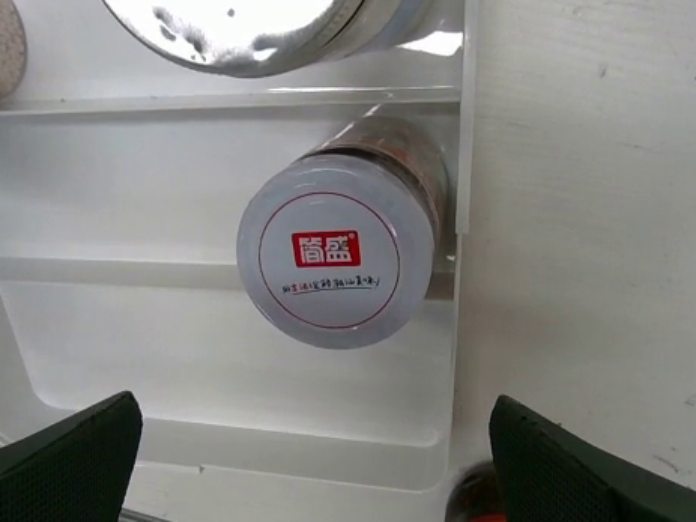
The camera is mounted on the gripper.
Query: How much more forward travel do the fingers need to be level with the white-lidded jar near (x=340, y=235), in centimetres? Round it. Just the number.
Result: 5
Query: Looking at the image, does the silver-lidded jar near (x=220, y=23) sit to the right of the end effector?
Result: no
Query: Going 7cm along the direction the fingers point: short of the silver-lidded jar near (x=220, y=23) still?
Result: no
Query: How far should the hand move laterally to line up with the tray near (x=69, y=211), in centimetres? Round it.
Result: left: 13
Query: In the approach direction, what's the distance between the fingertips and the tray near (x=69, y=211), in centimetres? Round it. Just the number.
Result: 16
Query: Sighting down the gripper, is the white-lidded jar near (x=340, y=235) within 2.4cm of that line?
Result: yes
